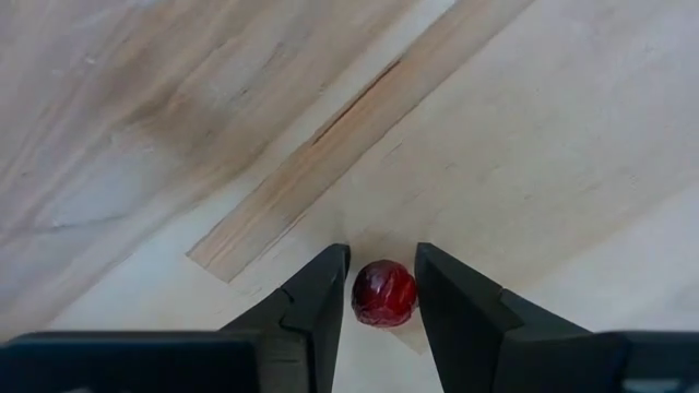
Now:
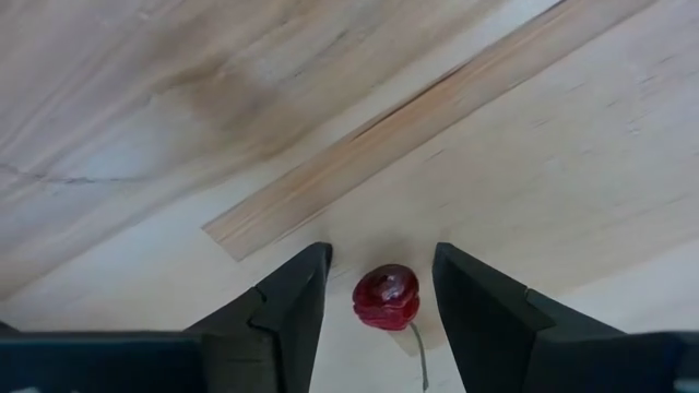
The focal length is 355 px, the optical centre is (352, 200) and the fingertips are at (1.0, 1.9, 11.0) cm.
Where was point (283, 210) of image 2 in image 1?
[260, 224]
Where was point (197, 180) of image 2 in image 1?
[173, 208]
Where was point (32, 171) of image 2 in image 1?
[16, 226]
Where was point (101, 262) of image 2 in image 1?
[96, 304]
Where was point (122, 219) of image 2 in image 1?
[110, 258]
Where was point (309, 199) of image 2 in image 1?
[283, 210]
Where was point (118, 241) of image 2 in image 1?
[109, 281]
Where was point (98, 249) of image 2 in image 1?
[92, 291]
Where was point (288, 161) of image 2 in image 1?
[255, 176]
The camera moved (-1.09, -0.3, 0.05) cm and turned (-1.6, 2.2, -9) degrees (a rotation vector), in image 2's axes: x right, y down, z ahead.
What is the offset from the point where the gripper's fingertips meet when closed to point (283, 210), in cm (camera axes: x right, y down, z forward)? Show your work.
Match in image 1: (260, 224)
Lens distortion: small
Without the rotation = (260, 224) rotated by (1.6, -2.2, 9) degrees = (244, 198)
Parallax in x = 244 - 283 = -39 px
Pixels from centre = 244 - 352 = -108 px
Depth = (focal length * move right - pixels from centre * move ahead) / parallax = (355 * (-1.09) - (-108) * 0.05) / (-39) = (-386.95 - (-5.4)) / (-39) = -381.55 / (-39) = 9.8 cm
Right of the camera = (x - centre x) * depth / focal length = (283 - 352) * 9.8 / 355 = -1.9 cm
Down from the camera = (y - centre y) * depth / focal length = (210 - 200) * 9.8 / 355 = 0.3 cm
From the fingertips = (right, down, depth) - fingertips = (-1.9, 0.3, 9.8) - (1.0, 1.9, 11.0) = (-2.9, -1.6, -1.2) cm
Between the fingers? no
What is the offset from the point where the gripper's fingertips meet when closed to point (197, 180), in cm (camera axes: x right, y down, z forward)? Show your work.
Match in image 1: (173, 208)
Lens distortion: small
Without the rotation = (173, 208) rotated by (1.6, -2.2, 9) degrees = (157, 168)
Parallax in x = 157 - 197 = -40 px
Pixels from centre = 157 - 352 = -195 px
Depth = (focal length * move right - pixels from centre * move ahead) / parallax = (355 * (-1.09) - (-195) * 0.05) / (-40) = (-386.95 - (-9.75)) / (-40) = -377.2 / (-40) = 9.4 cm
Right of the camera = (x - centre x) * depth / focal length = (197 - 352) * 9.4 / 355 = -4.1 cm
Down from the camera = (y - centre y) * depth / focal length = (180 - 200) * 9.4 / 355 = -0.5 cm
From the fingertips = (right, down, depth) - fingertips = (-4.1, -0.5, 9.4) - (1.0, 1.9, 11.0) = (-5.1, -2.4, -1.6) cm
Between the fingers? no
